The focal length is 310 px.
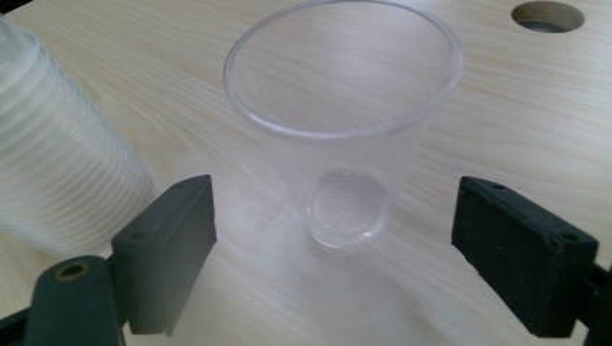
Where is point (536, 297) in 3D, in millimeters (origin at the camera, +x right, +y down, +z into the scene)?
(52, 28, 69)

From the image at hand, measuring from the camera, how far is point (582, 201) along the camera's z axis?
0.152 m

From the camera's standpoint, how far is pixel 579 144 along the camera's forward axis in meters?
0.171

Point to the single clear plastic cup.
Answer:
[345,136]

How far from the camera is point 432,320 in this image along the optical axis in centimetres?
13.0

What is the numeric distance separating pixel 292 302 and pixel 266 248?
0.030m

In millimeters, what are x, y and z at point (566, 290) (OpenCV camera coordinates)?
(55, 25, 66)

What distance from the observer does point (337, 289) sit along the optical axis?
0.468 feet

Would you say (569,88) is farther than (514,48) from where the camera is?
No

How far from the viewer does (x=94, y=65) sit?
28.8 centimetres

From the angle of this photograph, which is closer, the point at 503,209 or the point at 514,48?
the point at 503,209

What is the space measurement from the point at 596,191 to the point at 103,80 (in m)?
0.353

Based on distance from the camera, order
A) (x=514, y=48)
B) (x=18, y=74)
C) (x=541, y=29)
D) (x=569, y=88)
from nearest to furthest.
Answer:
(x=18, y=74)
(x=569, y=88)
(x=514, y=48)
(x=541, y=29)

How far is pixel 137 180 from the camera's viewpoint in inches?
6.74

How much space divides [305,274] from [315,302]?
0.044 ft

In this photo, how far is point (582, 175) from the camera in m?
0.160

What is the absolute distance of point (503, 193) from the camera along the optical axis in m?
0.083

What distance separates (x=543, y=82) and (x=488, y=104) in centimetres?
4.2
